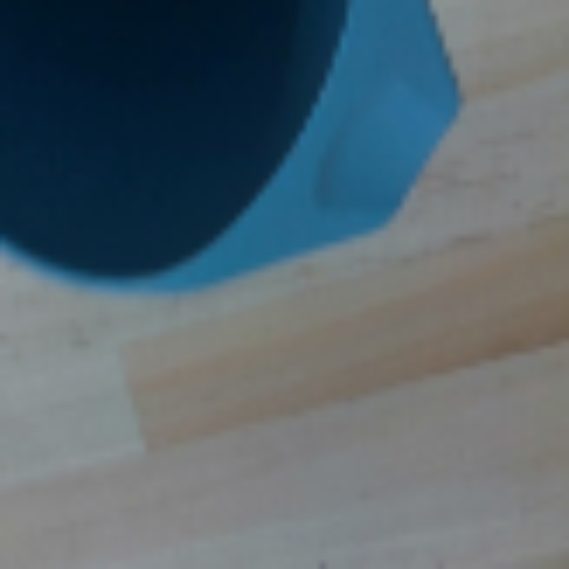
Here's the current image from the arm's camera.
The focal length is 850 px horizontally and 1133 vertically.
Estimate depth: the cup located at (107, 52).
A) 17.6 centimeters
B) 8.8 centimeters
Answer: A
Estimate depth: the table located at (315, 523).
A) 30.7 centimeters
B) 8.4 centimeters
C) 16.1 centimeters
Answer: A
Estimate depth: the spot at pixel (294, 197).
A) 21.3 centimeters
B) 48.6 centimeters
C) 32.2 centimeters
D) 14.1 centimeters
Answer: D
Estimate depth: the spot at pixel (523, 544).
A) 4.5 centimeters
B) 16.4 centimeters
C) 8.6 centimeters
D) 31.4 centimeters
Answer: D
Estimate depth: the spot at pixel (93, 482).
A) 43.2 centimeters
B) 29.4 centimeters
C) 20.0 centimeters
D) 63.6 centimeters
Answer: B
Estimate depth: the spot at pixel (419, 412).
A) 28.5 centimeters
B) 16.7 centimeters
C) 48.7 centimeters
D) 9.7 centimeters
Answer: A
